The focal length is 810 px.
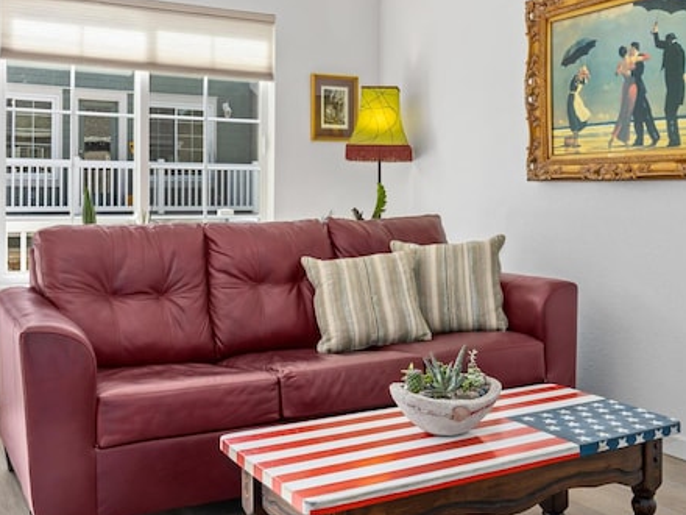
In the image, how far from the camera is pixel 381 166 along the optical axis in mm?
5159

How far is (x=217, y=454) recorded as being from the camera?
2572 mm

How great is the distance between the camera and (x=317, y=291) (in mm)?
3192

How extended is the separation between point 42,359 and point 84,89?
2421 millimetres

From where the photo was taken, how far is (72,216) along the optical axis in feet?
14.1

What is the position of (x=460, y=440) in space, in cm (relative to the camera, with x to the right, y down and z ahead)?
(30, 47, 209)

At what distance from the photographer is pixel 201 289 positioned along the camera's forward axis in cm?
316

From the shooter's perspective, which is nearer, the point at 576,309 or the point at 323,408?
the point at 323,408

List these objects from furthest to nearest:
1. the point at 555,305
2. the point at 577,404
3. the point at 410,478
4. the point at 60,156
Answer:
the point at 60,156 > the point at 555,305 > the point at 577,404 > the point at 410,478

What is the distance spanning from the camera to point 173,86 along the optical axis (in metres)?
4.59

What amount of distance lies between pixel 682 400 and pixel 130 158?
9.91 ft

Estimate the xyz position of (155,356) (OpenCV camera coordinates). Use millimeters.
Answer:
(-685, 361, 2965)

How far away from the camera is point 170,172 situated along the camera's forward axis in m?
4.59

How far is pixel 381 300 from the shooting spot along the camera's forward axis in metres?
3.18

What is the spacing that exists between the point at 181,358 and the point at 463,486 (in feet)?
4.66

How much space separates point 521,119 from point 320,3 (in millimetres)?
1552

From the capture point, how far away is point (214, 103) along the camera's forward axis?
4.73 metres

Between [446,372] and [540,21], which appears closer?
[446,372]

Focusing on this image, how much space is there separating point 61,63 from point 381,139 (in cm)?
176

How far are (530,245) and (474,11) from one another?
1.33 metres

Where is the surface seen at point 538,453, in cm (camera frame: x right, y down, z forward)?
(48, 48, 201)

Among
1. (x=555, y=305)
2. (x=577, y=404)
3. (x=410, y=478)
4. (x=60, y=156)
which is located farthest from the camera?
(x=60, y=156)

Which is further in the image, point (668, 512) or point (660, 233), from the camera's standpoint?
point (660, 233)
